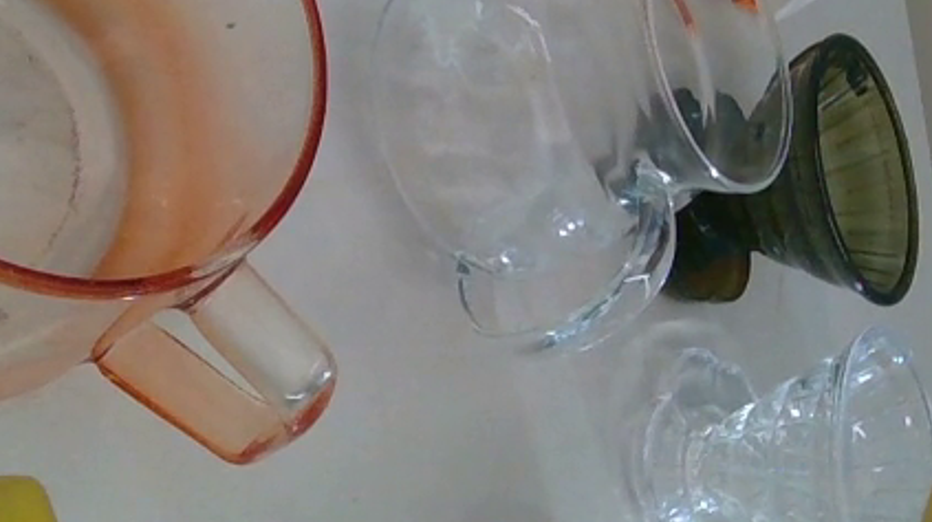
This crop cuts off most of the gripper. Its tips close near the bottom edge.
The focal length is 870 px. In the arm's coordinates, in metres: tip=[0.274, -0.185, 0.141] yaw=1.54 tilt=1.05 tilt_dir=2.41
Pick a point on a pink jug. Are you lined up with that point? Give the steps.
Pink jug: pixel (12, 67)
Where the gripper would land if lowered straight down: (31, 487)
Error right in the picture: about -0.016 m
Error up in the picture: about 0.088 m
Picture right, in the arm's axes = (cos(yaw), sin(yaw)) = (cos(1.54), sin(1.54)) = (0.031, 1.000)
Picture up, in the arm's axes = (-sin(yaw), cos(yaw)) = (-1.000, 0.031)
Move = error right * picture right + error up * picture up = -0.016 * (0.031, 1.000) + 0.088 * (-1.000, 0.031) = (-0.088, -0.013) m
Target = tip + move = (0.274, -0.185) + (-0.088, -0.013) = (0.186, -0.198) m
Length of the move = sqrt((-0.088)^2 + (-0.013)^2) = 0.089 m
Lined up (within 0.02 m)? 0.089 >= 0.02, so no
